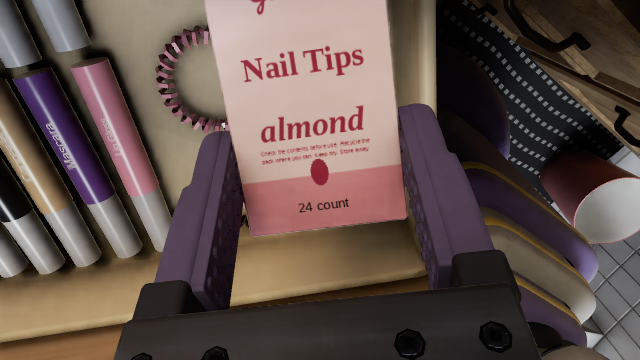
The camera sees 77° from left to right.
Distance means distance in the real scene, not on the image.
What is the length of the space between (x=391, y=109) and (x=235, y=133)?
4.6 centimetres

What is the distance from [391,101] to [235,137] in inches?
1.83

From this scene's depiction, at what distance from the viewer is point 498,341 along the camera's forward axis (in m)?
0.061

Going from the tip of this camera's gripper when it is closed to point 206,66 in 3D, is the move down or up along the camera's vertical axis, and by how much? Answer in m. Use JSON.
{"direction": "up", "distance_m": 0.047}

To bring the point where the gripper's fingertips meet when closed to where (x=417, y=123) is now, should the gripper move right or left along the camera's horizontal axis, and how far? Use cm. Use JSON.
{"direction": "right", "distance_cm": 2.8}

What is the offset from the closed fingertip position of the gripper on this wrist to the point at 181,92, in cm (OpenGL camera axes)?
(-7.5, 3.4, -9.3)

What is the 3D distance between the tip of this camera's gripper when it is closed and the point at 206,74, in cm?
11.5

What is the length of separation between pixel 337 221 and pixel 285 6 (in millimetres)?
63

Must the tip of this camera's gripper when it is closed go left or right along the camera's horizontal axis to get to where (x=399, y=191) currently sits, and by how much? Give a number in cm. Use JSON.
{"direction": "right", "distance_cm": 2.4}

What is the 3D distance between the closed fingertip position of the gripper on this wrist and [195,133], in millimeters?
128

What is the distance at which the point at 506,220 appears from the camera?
1.455 feet

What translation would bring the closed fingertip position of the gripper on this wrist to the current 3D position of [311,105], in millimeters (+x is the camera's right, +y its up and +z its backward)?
(-2, 8, 14)

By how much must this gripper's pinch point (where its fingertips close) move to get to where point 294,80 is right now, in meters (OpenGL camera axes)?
(-0.006, 0.015, 0.015)

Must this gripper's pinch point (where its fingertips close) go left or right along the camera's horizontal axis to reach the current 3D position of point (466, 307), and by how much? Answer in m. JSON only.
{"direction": "right", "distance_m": 0.024}

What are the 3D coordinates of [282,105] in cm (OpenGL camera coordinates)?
(-1.1, 2.1, -11.6)

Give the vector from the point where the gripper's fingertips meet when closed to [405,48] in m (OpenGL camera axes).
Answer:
(0.040, 0.048, -0.059)

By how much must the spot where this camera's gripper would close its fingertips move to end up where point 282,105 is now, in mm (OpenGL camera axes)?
(-10, 8, 13)

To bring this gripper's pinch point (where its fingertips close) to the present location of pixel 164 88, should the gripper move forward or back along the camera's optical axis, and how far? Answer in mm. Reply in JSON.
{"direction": "forward", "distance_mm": 88}

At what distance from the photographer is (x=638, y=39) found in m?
0.331

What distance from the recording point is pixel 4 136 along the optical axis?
0.211 metres
